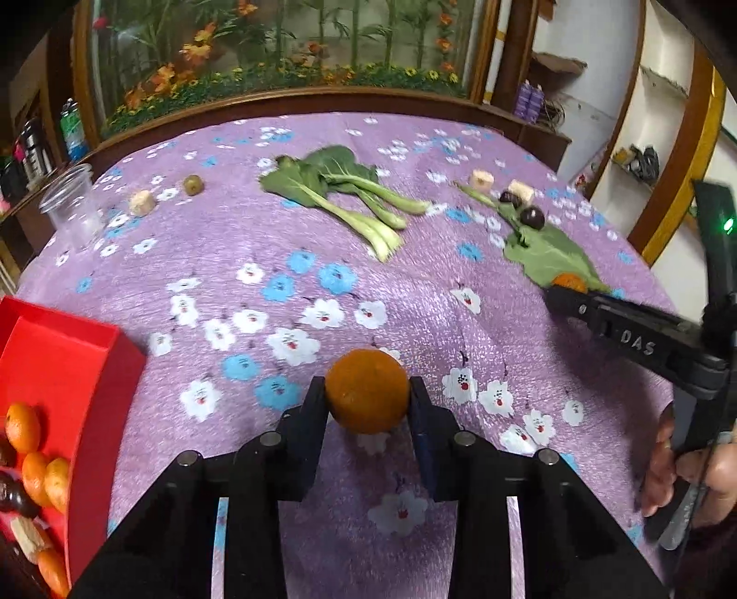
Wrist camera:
Prompt: What depth would a depth sensor at the camera report for point [203, 120]? Tell me briefly.
Response: The depth is 80.0 centimeters.

Prompt: In this image, is point [448, 264] over 8 centimeters away from the camera?
Response: yes

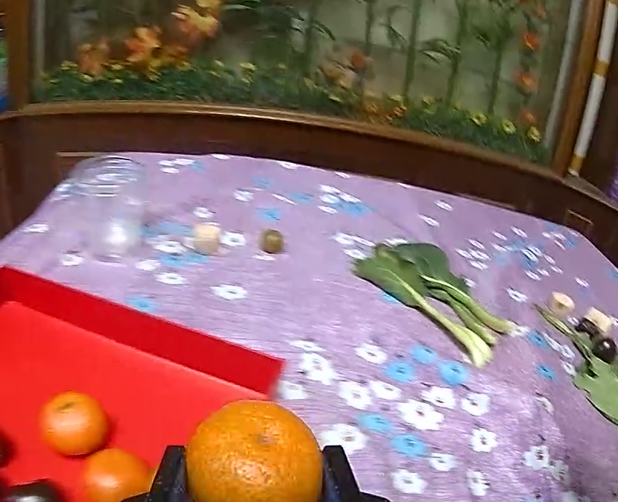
Prompt: What depth would a depth sensor at the camera report for point [112, 377]? Tell me briefly.
Response: The depth is 27.0 centimeters.

Prompt: In this image, is point [590, 197] over 200 centimeters away from the camera?
Response: no

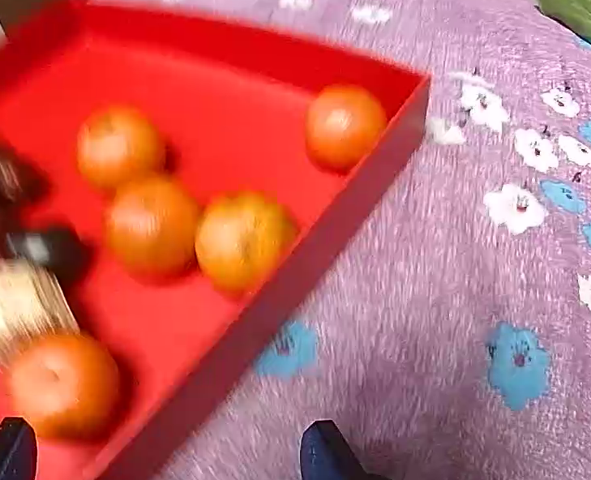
Prompt: What depth would a depth sensor at the camera report for point [554, 92]? Tell me briefly.
Response: The depth is 23.8 centimeters.

Prompt: In this image, is point [123, 80] over 20 centimeters away from the camera?
Response: yes

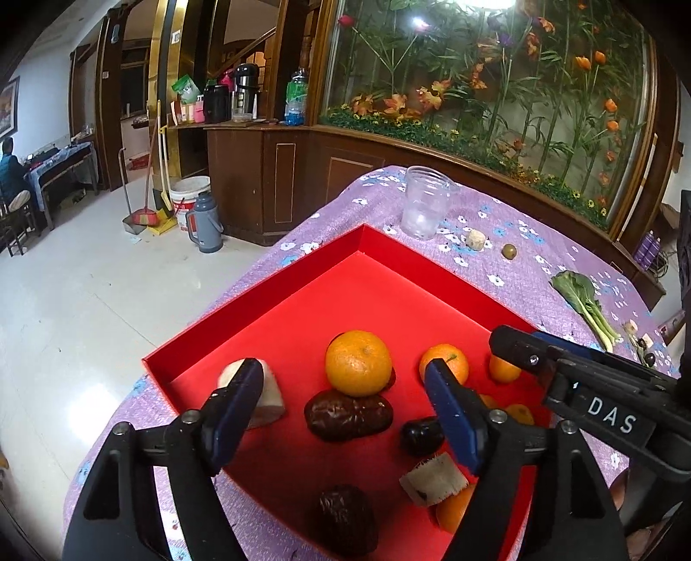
Prompt: What depth would a depth sensor at the camera report for point [351, 139]? Tell me briefly.
Response: The depth is 116.0 centimeters.

Prompt: In this image, is point [226, 96] over 50 centimeters away from the camera?
Response: yes

